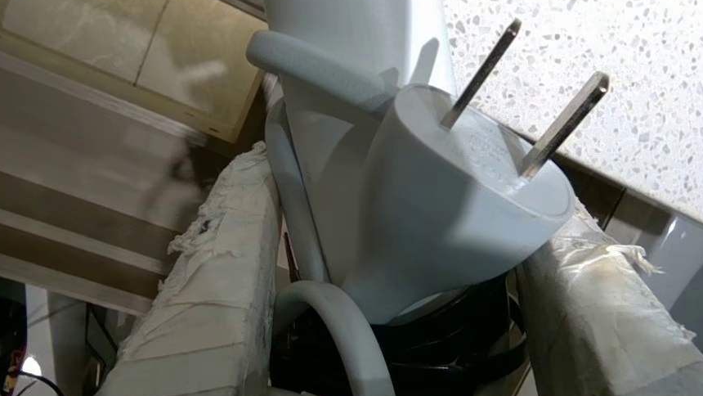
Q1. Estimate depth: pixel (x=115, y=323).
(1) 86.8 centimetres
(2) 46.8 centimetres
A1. 1

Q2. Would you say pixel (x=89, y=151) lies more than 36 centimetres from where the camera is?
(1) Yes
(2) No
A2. 1

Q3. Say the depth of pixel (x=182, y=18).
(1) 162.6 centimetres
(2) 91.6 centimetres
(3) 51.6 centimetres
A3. 2

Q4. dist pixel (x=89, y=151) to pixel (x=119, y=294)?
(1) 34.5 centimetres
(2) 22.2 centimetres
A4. 2

